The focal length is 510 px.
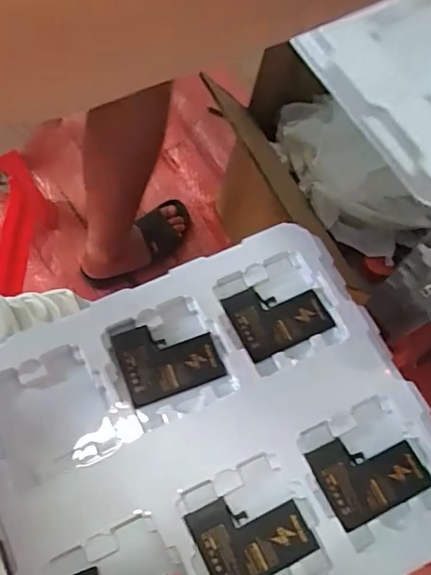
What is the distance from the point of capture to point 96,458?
1.183 ft

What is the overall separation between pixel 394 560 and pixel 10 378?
30.7cm

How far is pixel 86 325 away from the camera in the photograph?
394 millimetres

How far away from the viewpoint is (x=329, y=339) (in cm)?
40.9

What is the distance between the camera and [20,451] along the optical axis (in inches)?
14.03

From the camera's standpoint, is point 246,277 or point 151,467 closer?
point 151,467

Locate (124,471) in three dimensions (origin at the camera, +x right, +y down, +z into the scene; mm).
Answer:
(-67, 135, 357)

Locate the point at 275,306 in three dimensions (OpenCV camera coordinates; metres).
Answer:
(0.049, 0.017, 0.423)

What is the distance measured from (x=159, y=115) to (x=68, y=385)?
0.45 metres

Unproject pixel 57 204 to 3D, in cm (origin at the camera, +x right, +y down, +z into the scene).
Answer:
(-33.9, -17.5, 108.0)

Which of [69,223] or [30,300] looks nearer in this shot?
[30,300]

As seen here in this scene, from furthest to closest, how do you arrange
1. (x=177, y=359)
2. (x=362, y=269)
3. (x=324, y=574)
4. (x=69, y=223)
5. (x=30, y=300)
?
(x=69, y=223), (x=362, y=269), (x=30, y=300), (x=177, y=359), (x=324, y=574)

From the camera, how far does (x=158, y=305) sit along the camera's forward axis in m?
0.41

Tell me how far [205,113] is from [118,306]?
2.951ft

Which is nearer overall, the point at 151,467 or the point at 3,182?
the point at 151,467

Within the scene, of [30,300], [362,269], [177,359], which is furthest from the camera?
[362,269]

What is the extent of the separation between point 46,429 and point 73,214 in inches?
29.81

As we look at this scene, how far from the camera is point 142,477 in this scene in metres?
0.36

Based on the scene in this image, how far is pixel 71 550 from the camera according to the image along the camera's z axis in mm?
332

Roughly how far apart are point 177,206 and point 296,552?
81.9 centimetres

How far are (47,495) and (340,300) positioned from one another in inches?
10.69

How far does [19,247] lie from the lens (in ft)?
3.18

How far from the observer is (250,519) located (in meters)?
0.35
